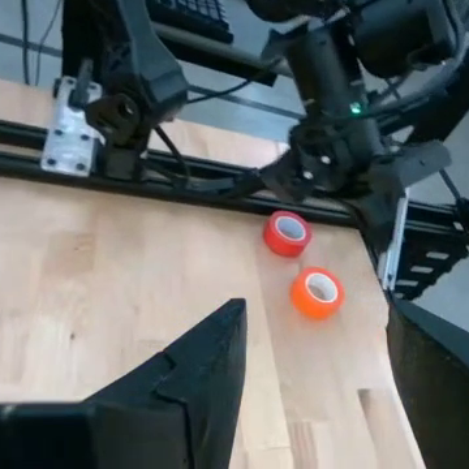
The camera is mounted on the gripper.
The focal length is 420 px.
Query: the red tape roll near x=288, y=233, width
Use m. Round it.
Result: 0.06 metres
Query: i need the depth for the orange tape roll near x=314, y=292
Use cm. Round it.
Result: 52 centimetres
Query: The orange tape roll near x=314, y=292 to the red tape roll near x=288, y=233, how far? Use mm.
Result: 94 millimetres
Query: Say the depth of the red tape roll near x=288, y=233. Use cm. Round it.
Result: 57 centimetres
